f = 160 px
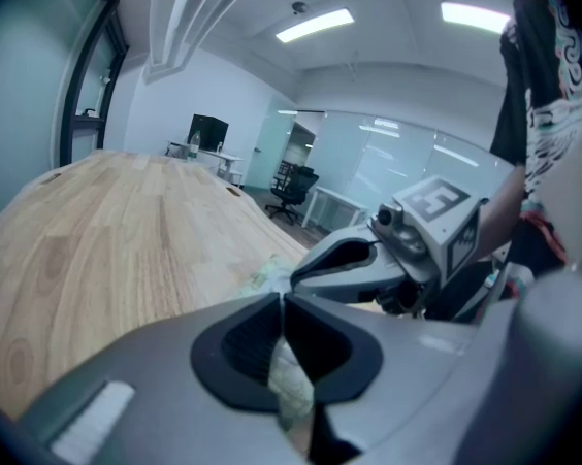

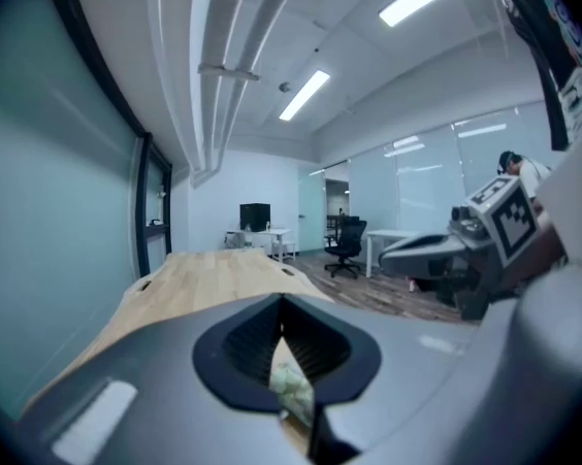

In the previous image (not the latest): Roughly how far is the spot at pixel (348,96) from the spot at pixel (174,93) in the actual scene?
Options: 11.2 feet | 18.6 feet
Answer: 11.2 feet
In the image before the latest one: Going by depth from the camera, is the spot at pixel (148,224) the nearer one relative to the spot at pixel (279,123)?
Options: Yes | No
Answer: Yes
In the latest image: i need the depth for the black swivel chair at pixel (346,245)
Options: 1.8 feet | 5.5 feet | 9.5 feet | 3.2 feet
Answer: 9.5 feet
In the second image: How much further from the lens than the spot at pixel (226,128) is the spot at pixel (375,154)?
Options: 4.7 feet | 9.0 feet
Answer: 4.7 feet
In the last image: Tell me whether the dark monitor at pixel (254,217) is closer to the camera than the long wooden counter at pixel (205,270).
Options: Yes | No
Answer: No
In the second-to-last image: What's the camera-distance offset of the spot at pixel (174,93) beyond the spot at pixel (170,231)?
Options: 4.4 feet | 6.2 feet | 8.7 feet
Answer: 4.4 feet
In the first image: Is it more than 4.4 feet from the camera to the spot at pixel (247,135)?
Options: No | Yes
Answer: Yes
